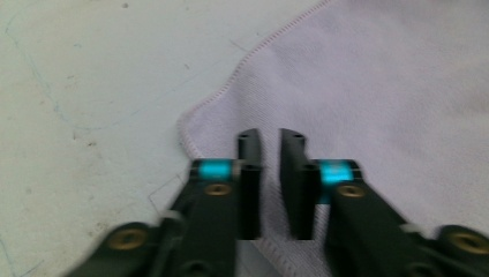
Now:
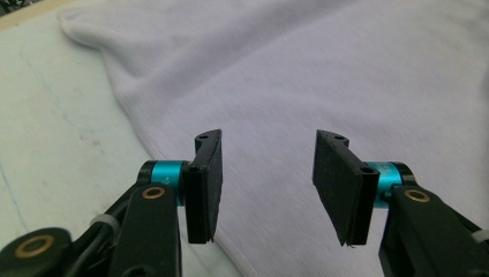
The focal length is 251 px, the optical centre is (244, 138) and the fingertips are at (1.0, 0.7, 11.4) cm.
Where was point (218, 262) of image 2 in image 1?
out of view
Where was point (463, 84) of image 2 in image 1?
out of view
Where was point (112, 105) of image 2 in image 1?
[112, 99]
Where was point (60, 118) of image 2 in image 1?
[50, 110]
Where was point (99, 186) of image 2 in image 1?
[94, 198]
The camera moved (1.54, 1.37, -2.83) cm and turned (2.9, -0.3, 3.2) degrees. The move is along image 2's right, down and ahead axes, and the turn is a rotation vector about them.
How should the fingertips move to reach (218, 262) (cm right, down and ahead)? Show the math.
Match in image 1: out of view, so can't triangulate
Depth by eye ≈ 14.0 cm
Right of the camera = (x − centre x) × depth ÷ focal length = (218 − 244) × 14.0 ÷ 251 = -1.5 cm
Down from the camera = (y − centre y) × depth ÷ focal length = (262 − 138) × 14.0 ÷ 251 = 6.9 cm
Offset = (right, down, depth) − fingertips = (-1.5, 6.9, 14.0) − (1.0, 0.7, 11.4) = (-2.5, 6.2, 2.6) cm
Is that point where the fingertips would close? no
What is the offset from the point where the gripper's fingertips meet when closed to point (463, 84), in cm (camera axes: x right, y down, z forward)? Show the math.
Match in image 1: out of view, so can't triangulate
Depth by eye ≈ 20.0 cm
Right of the camera = (x − centre x) × depth ÷ focal length = (463 − 244) × 20.0 ÷ 251 = 17.5 cm
Down from the camera = (y − centre y) × depth ÷ focal length = (84 − 138) × 20.0 ÷ 251 = -4.3 cm
Offset = (right, down, depth) − fingertips = (17.5, -4.3, 20.0) − (1.0, 0.7, 11.4) = (16.5, -5.0, 8.6) cm
Is that point where the fingertips would close? no
